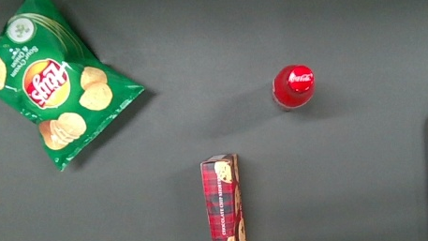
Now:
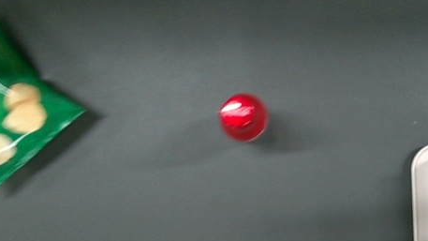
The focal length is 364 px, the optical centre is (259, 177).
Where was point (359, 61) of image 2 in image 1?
[383, 34]
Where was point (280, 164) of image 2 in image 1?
[317, 129]
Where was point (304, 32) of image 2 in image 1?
[334, 10]
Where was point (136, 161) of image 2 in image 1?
[189, 133]
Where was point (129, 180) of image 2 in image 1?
[184, 150]
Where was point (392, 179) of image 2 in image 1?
[415, 138]
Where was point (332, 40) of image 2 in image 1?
[358, 16]
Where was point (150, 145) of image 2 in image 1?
[201, 118]
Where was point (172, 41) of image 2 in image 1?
[217, 23]
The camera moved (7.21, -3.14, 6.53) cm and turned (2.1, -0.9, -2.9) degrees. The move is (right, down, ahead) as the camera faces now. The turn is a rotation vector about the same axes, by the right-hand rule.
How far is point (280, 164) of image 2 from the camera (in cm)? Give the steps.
Same point in image 1: (317, 129)
Lens distortion: small
With the camera's turn undone = (317, 129) rotated by (-2.1, 0.9, 2.9) degrees = (325, 146)
Disparity in x = 325 - 280 = 45 px
Pixels from centre = 325 - 259 = 66 px
Depth = (focal length * move right - pixels from centre * move ahead) / disparity = (364 * 7.21 - 66 * 6.53) / 45 = (2624.44 - 430.98) / 45 = 2193.46 / 45 = 48.7 cm
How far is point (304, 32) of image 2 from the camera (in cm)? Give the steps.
Same point in image 1: (334, 10)
Lens distortion: small
With the camera's turn undone = (334, 10) rotated by (-2.1, 0.9, 2.9) degrees = (347, 29)
Disparity in x = 347 - 304 = 43 px
Pixels from centre = 347 - 259 = 88 px
Depth = (focal length * move right - pixels from centre * move ahead) / disparity = (364 * 7.21 - 88 * 6.53) / 43 = (2624.44 - 574.64) / 43 = 2049.8 / 43 = 47.7 cm
